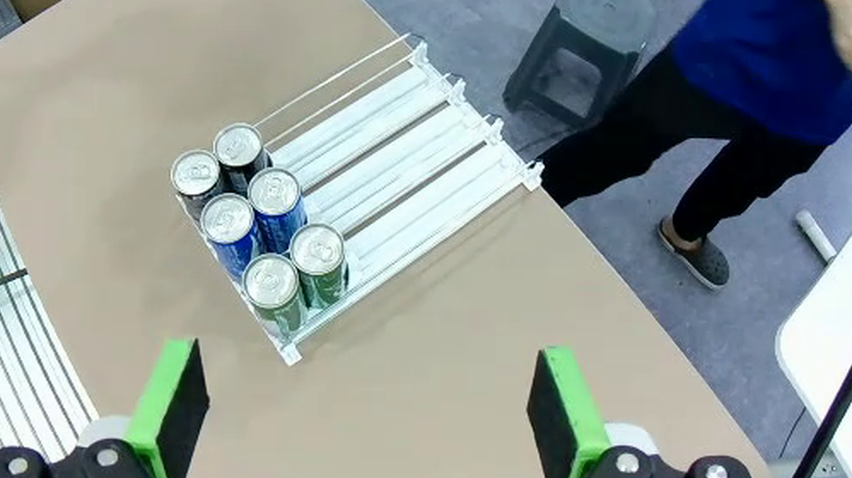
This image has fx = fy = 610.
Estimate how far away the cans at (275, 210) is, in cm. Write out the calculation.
True size ≈ 4.6 cm
Edge pixels: (257, 216), (303, 203)
Size in pixels = √((303 - 257)² + (216 - 203)²) = 48 px
Distance = focal length × true size / size in pixels = 610 × 4.6 / 48 = 58.5 cm
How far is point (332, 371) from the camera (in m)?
0.654
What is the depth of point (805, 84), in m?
0.746
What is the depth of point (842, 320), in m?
0.668
